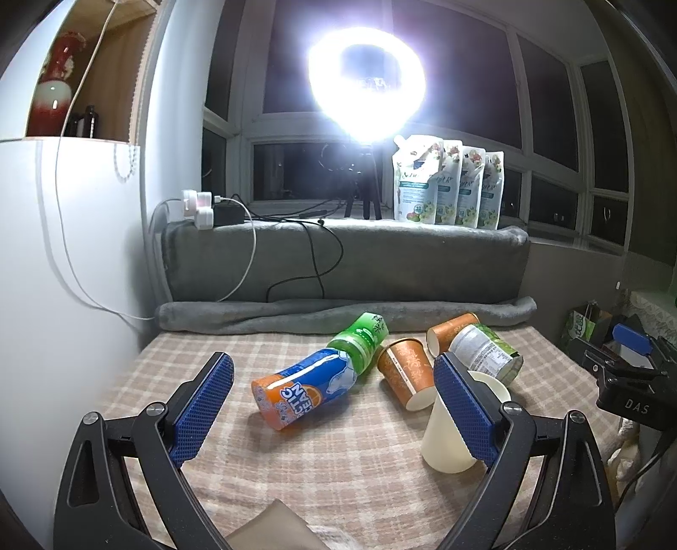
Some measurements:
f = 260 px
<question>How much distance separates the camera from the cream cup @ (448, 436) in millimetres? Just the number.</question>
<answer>184</answer>
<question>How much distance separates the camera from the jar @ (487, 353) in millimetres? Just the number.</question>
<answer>293</answer>
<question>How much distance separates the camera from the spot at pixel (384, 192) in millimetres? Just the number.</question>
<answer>1196</answer>
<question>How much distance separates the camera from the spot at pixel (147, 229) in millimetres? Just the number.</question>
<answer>444</answer>
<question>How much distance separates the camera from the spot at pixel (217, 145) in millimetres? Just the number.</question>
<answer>945</answer>
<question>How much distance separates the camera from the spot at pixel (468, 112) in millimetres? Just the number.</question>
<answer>1081</answer>
